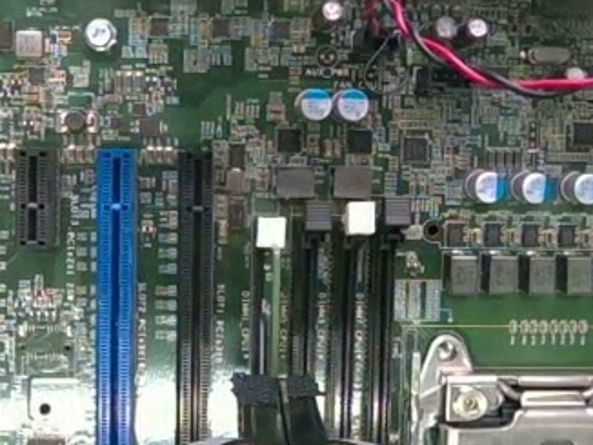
the silver CPU socket at (550, 402) distance from viewpoint: 20 centimeters.
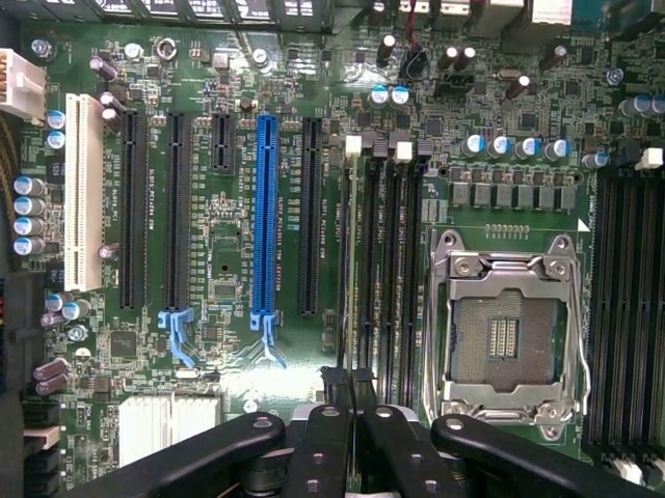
the empty CPU socket at (506, 331) distance from viewpoint: 20 centimeters.
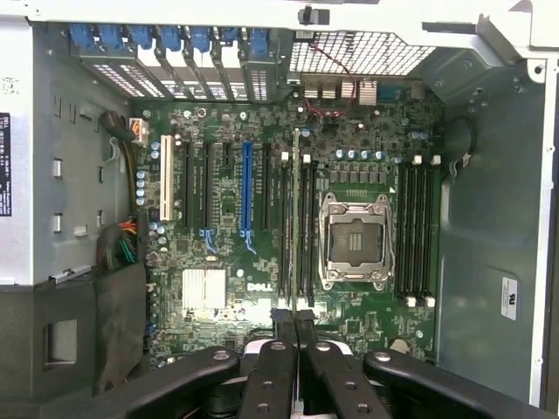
point (352, 261) distance from viewpoint: 36 centimeters.
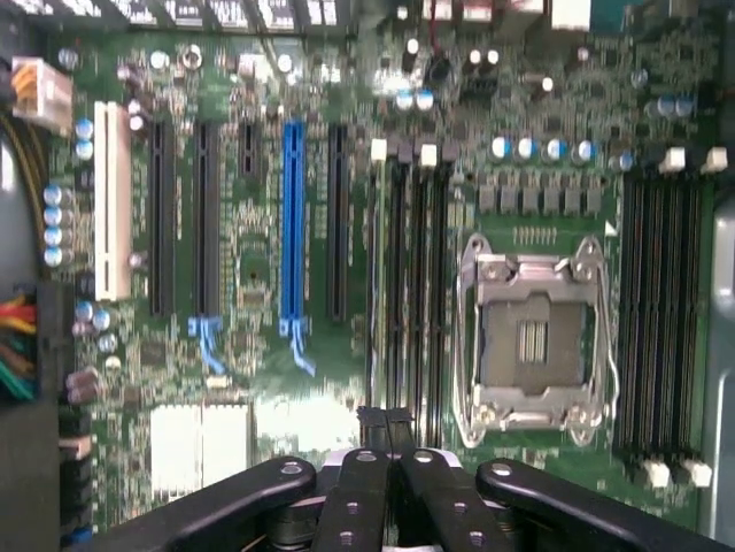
the motherboard at (229, 346) distance from viewpoint: 22 centimeters.
